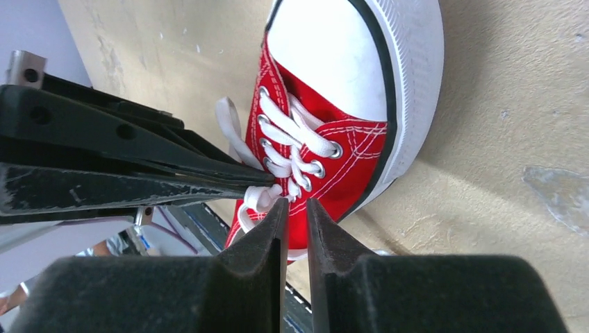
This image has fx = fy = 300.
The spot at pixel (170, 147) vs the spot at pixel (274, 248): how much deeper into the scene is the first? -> Around 0.071 m
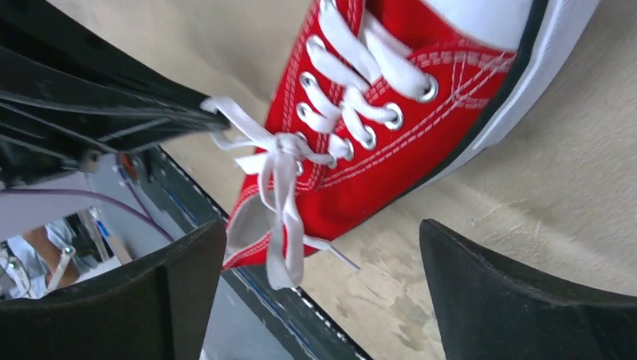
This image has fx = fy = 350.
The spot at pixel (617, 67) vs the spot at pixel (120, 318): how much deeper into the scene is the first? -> Around 0.035 m
